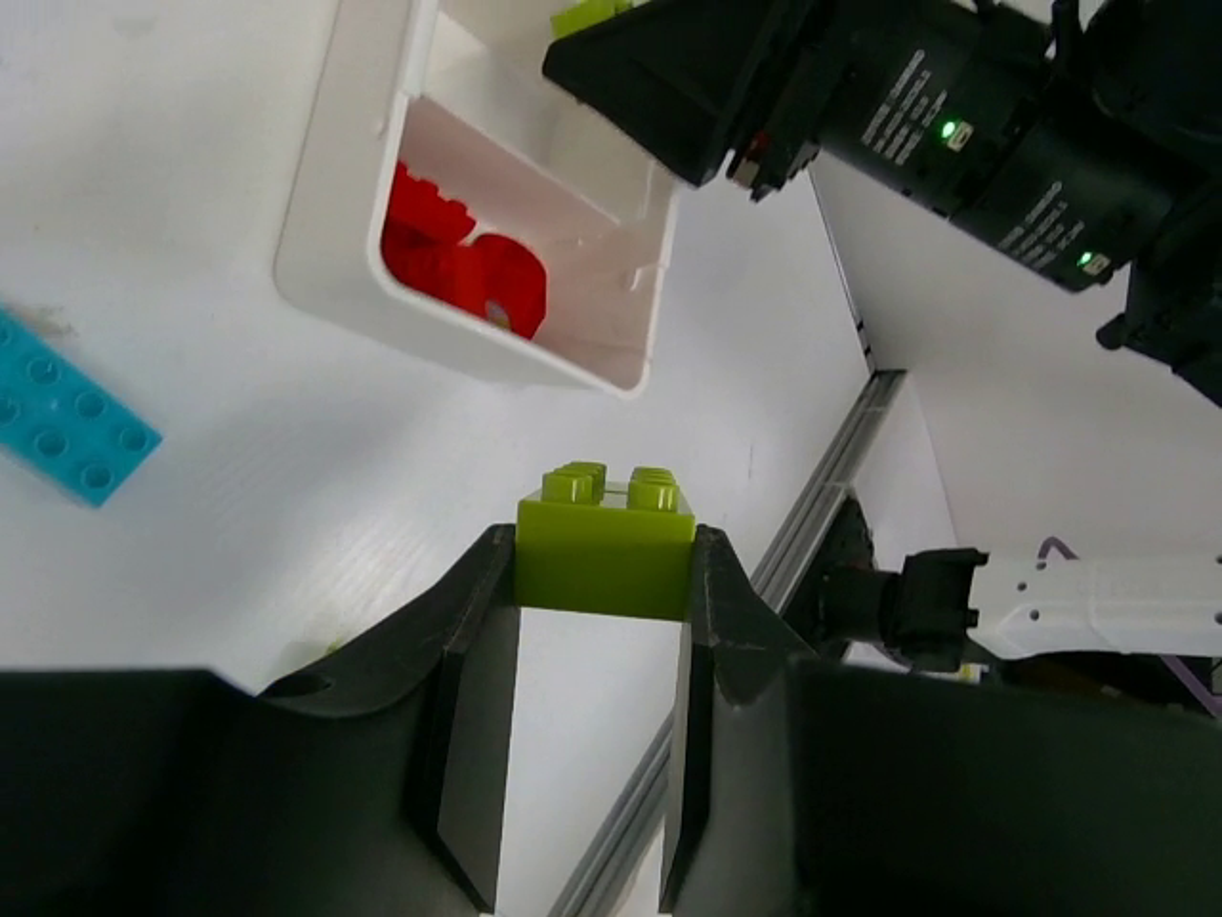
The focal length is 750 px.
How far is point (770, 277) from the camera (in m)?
0.597
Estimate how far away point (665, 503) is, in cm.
13.7
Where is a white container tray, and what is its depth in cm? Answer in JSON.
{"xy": [608, 201], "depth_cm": 36.9}
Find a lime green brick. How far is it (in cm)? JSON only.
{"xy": [604, 549], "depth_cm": 13.4}
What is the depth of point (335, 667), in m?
0.079
